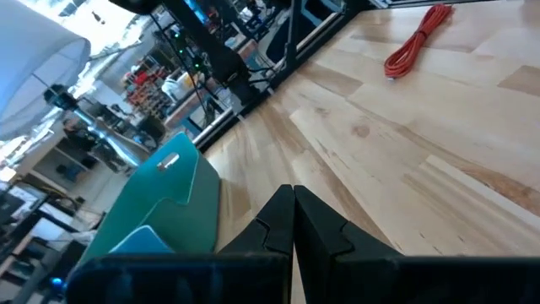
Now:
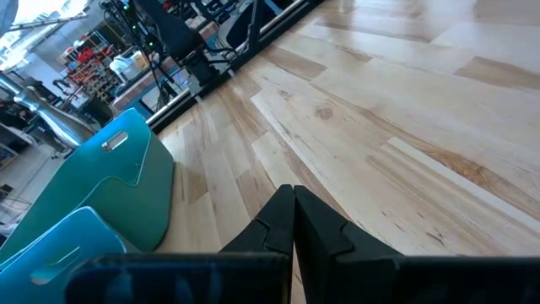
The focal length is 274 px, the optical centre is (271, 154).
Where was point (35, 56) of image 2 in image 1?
[100, 82]
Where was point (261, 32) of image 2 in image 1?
[297, 49]
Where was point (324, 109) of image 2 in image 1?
[360, 126]
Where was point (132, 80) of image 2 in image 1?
[181, 100]
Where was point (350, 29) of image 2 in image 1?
[386, 41]
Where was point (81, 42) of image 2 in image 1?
[137, 67]
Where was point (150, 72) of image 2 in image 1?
[195, 92]
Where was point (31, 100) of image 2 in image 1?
[101, 129]
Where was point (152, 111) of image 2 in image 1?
[199, 128]
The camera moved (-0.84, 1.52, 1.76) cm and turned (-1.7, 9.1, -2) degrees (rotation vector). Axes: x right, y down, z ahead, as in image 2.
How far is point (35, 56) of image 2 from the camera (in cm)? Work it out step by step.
Match in image 1: (100, 82)
Lens distortion: small
Without the rotation = (100, 82) rotated by (1.7, -9.1, 2) degrees = (33, 56)
Shift in x = 33 - 35 = -2 px, too small to triangulate
Depth by eye ≈ 395.1 cm
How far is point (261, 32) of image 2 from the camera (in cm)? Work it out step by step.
Match in image 1: (297, 49)
Lens distortion: small
Without the rotation = (297, 49) rotated by (1.7, -9.1, 2) degrees = (257, 40)
Shift in y = 40 - 32 = 8 px, too small to triangulate
Depth by eye ≈ 74.8 cm
